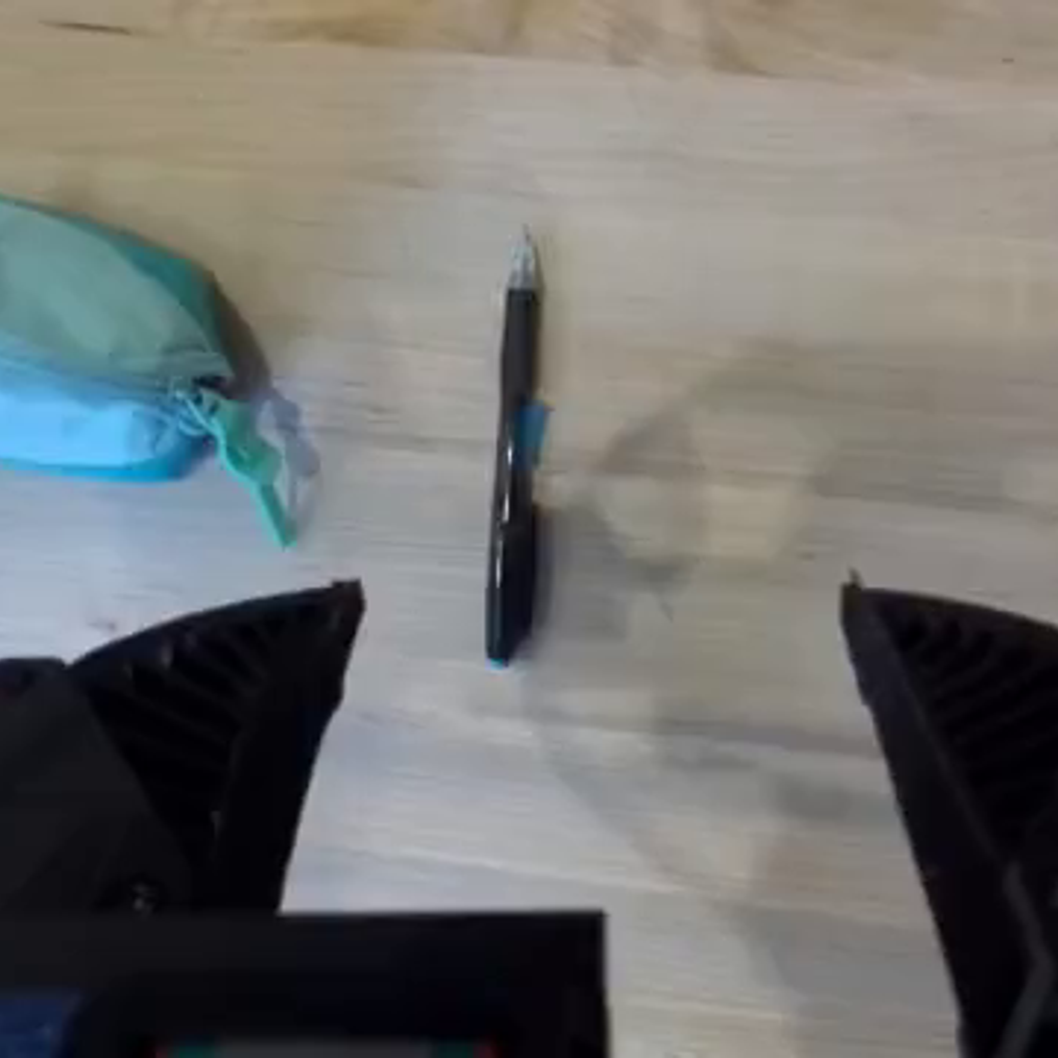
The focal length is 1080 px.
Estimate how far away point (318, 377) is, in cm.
37.9
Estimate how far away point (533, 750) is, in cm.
38.0
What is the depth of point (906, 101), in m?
0.355
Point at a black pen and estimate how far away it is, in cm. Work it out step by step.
Location: (515, 515)
Edges: (510, 660), (518, 248)
Apparent size = sqrt((518 - 510)^2 + (660 - 248)^2) = 412 px
Real size ≈ 14.2 cm
Depth = focal length * real size / apparent size = 1080 * 14.2 / 412 = 37.2 cm
